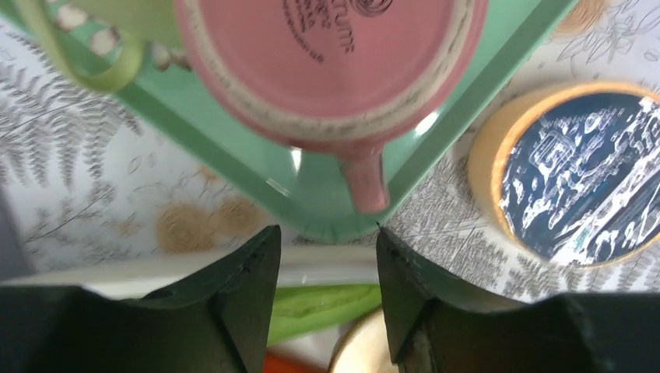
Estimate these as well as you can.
(1) Suppose a sound pulse were emitted from the camera. Which would it hit later, the green leek seen at <319, 304> or the mug seen at <327, 54>?
Solution: the green leek
(2) If a robot misplaced the pale green cup handle seen at <117, 76> onto the green leek seen at <319, 304>'s location, which direction in the image fixes it, right or left?
Solution: left
(3) If a grayscale depth render shows close things white and distant things black, which would be blacker, the green leek seen at <319, 304> or the mug seen at <327, 54>?
Solution: the green leek
(4) When the pale green cup handle seen at <117, 76> is pulled away from the tape roll seen at <577, 172>, which side of the pale green cup handle seen at <117, 76> goes first, right or left?
Solution: left
(5) If this photo were mirrored top-to-bottom, would the tape roll seen at <577, 172> appear on the left or right of the green leek seen at <319, 304>?
Solution: right
